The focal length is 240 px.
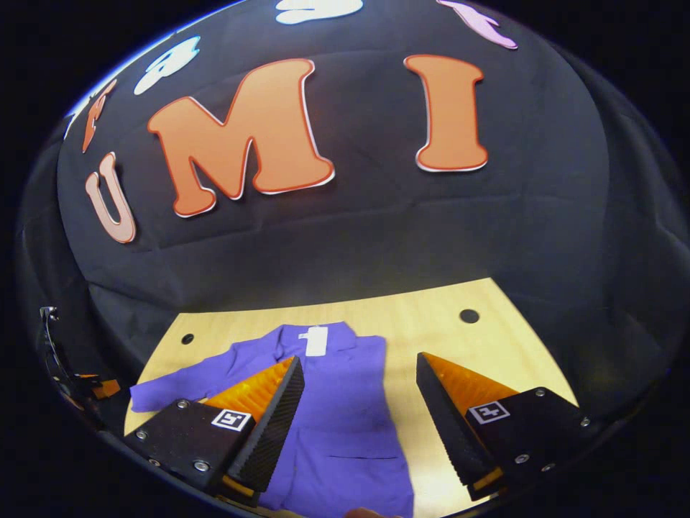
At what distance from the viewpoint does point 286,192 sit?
0.403 meters

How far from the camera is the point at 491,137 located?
0.325 meters

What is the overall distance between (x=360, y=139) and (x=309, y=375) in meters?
0.519

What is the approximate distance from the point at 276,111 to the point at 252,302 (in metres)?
0.563

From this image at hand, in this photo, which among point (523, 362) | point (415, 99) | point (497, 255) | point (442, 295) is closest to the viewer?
point (415, 99)

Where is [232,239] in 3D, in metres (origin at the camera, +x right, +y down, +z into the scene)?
(-0.251, -0.049, 0.472)

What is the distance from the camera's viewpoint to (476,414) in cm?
5.9

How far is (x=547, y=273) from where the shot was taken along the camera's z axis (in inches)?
19.61

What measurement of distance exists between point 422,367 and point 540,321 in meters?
0.835

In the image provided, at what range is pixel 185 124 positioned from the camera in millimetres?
285

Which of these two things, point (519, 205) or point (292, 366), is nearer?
point (292, 366)

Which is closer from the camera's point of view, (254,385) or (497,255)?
(254,385)

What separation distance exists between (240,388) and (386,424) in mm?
327

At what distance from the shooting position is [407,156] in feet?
1.199

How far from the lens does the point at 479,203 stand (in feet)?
1.399

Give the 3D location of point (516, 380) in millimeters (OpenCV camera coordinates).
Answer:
(338, 271, 300)

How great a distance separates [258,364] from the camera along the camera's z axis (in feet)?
1.475

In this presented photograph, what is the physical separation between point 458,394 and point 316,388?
38.3cm

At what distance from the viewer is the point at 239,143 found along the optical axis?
32.9cm

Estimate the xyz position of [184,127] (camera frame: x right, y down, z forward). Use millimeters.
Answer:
(-308, -286, 289)

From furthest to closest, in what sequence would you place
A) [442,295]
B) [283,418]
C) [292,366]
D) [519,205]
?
[442,295]
[519,205]
[292,366]
[283,418]

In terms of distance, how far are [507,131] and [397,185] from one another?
28.2cm

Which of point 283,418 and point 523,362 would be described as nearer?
point 283,418
